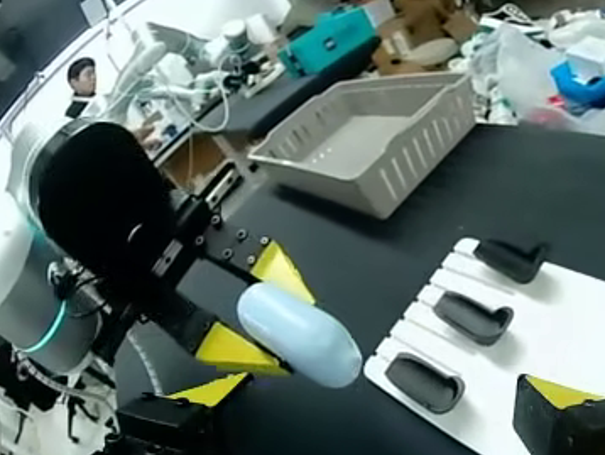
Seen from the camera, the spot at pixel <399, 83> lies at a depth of 54.6 cm.
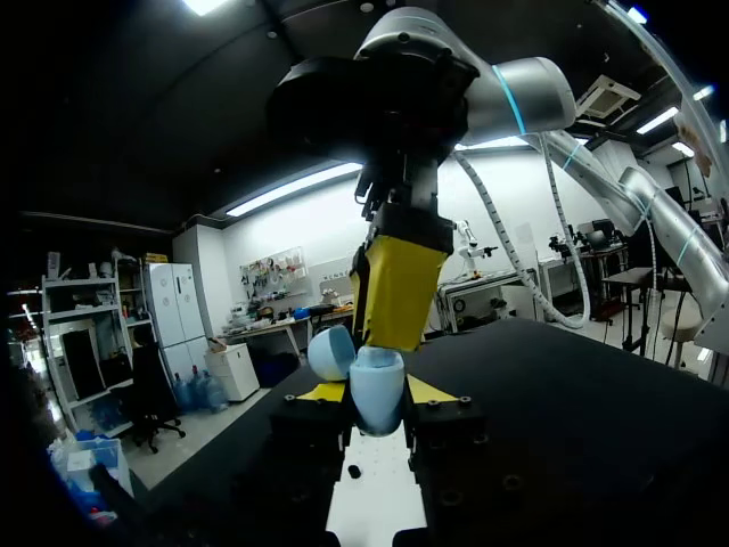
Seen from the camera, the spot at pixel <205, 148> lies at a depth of 224.4 cm.
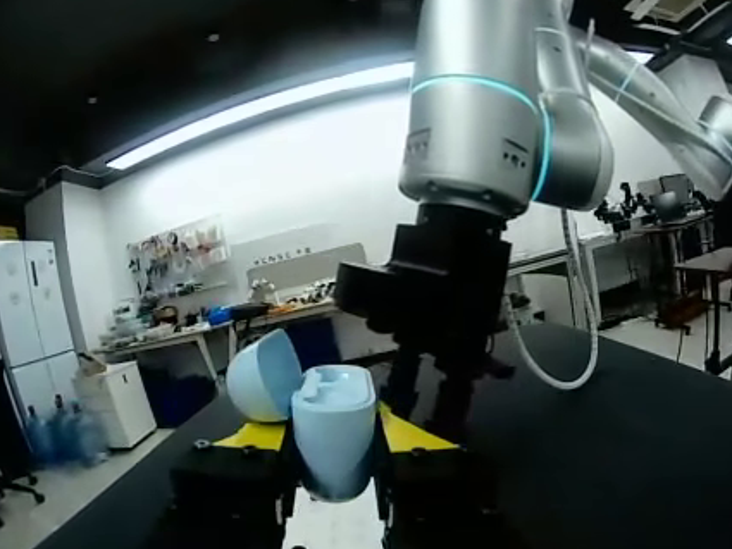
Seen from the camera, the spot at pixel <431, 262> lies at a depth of 22.9 cm.
